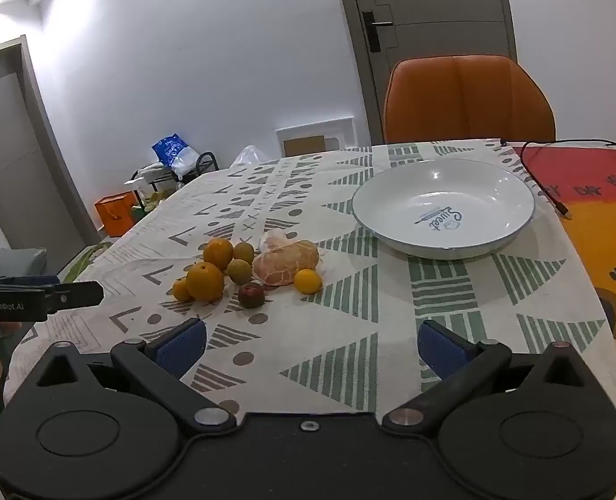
Q1. what is distance between pixel column 343, row 42 and pixel column 106, row 214
(A) 2.2 meters (B) 4.4 meters (C) 17.4 meters (D) 8.7 meters
A1. A

Q2. What is the Euclidean distance between pixel column 95, row 236 and pixel column 243, row 486?
(A) 3.1 meters (B) 1.4 meters
A2. A

Q3. Give me the range from the camera to pixel column 106, row 214.
(A) 1.3 meters (B) 4.4 meters (C) 2.4 meters
A3. C

Q4. Taking pixel column 258, row 236 as the closer one, how much farther is pixel column 95, row 236?
(A) 2.0 meters (B) 0.4 meters (C) 4.4 meters (D) 0.9 meters
A4. A

Q5. Roughly how far is pixel column 347, row 154 from pixel column 245, row 20 in the actual scene?
(A) 1.5 meters (B) 2.9 meters
A5. A

Q6. Which sits closer to the camera, pixel column 245, row 20 or pixel column 347, row 154, in this frame?
(A) pixel column 245, row 20 (B) pixel column 347, row 154
A6. B

Q7. State how much farther from the camera pixel column 343, row 42 is than pixel column 243, row 486.
(A) 2.3 meters (B) 0.9 meters (C) 1.5 meters (D) 3.5 meters
A7. C

